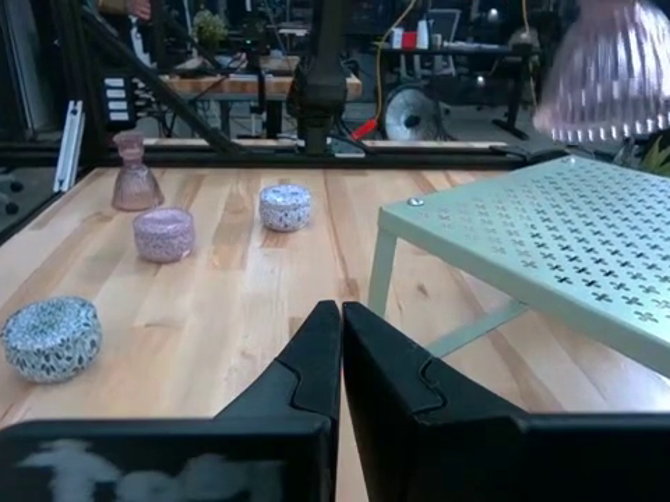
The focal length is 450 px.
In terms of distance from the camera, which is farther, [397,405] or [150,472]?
[397,405]

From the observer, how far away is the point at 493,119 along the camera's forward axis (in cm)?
497.8

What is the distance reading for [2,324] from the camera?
14.10 inches

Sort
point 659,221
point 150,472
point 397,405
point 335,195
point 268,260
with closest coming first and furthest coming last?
point 150,472 < point 397,405 < point 659,221 < point 268,260 < point 335,195

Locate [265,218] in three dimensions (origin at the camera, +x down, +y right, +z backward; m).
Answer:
(-0.039, -0.083, -0.537)

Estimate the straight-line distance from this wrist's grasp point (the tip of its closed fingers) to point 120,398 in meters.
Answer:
0.254

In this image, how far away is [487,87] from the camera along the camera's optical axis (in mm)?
4645

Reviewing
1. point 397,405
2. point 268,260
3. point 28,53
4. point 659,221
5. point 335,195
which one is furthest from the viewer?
point 28,53

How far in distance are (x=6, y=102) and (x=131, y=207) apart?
3.456m

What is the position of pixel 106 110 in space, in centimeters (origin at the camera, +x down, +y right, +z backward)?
(-22.5, -36.5, -70.0)

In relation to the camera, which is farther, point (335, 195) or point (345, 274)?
point (335, 195)

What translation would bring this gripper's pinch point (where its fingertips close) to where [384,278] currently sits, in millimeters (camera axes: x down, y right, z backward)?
(-2, 26, -167)

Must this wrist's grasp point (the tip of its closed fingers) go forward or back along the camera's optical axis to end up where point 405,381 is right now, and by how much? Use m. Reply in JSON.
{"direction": "back", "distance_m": 0.041}

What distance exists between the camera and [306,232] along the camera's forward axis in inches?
21.27

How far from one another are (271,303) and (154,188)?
0.294 m

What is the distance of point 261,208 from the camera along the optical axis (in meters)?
0.536

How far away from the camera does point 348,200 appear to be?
0.638 m

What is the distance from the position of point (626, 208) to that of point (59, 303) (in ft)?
1.257

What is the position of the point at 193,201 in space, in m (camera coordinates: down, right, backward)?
(-0.068, -0.194, -0.609)

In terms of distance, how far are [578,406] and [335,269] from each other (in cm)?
23.8

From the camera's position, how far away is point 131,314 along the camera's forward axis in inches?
14.99

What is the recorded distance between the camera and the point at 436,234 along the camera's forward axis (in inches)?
9.26

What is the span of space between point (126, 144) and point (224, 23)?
202.5 cm

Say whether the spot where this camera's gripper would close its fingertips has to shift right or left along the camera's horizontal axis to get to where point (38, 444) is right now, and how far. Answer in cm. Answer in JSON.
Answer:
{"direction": "left", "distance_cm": 2.5}

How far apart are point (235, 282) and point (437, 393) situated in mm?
386

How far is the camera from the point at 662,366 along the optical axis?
0.165 metres

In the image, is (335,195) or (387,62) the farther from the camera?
(387,62)
